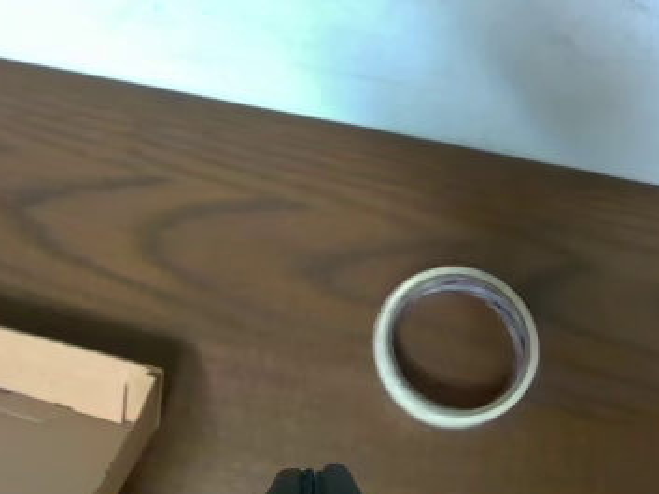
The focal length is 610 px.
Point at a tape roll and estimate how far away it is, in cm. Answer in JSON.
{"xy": [443, 280], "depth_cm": 37.8}
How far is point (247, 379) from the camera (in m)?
0.36
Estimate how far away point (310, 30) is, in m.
0.36
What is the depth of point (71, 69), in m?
0.42
